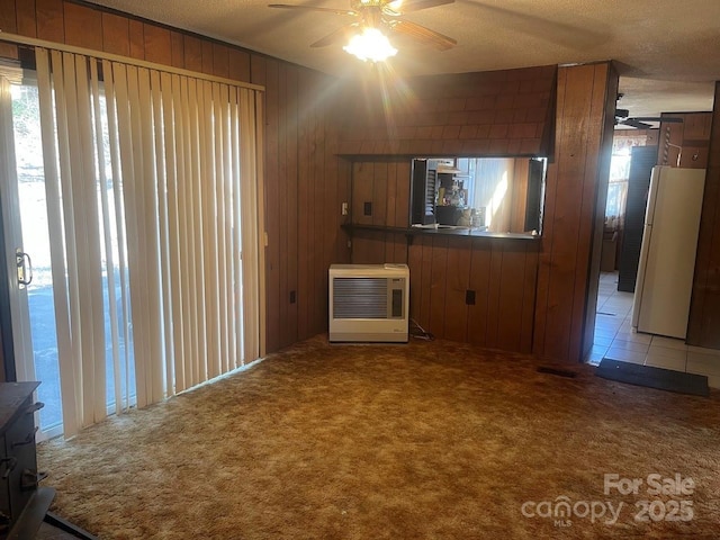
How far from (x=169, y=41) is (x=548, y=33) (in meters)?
2.31

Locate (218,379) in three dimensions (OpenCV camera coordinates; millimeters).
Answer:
(-1007, 782, 3652)

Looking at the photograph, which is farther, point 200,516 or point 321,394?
point 321,394

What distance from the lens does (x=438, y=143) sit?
4391 millimetres

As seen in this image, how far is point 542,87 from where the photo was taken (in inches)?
157

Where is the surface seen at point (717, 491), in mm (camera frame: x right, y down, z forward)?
(1714, 1061, 2457)

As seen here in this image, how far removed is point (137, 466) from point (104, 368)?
0.65m

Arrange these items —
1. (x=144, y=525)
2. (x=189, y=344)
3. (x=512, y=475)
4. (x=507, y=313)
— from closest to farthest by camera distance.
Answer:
(x=144, y=525), (x=512, y=475), (x=189, y=344), (x=507, y=313)

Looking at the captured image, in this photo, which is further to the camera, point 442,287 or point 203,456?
point 442,287

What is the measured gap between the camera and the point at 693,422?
10.3 feet

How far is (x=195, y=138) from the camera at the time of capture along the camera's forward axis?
3.28 m

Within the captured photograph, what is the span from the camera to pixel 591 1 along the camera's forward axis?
256 cm

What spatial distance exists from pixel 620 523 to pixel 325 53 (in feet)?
11.0

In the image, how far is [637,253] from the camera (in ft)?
21.9

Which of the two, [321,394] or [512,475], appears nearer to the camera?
[512,475]

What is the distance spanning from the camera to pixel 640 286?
510 centimetres

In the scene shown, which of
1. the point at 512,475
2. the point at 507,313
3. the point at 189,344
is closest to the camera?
the point at 512,475

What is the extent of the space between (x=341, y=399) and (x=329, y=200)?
6.69 ft

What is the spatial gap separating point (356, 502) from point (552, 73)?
3.38 m

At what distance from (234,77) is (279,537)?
9.59ft

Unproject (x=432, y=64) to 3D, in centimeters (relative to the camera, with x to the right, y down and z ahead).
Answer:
(57, -160, 400)

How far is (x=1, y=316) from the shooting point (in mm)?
2520

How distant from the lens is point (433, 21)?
290 cm
